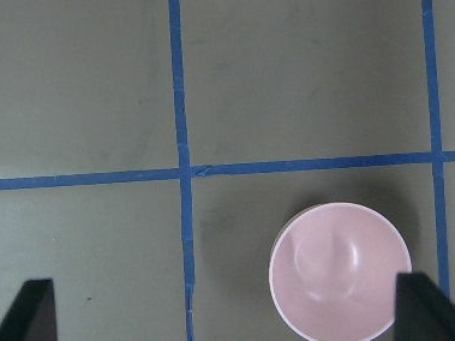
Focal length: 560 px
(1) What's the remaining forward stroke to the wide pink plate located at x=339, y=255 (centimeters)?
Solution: The wide pink plate located at x=339, y=255 is 34cm ahead.
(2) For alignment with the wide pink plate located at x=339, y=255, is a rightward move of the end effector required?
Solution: Yep
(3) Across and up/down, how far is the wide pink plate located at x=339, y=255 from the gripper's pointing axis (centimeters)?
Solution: Move 13cm right and 13cm down.
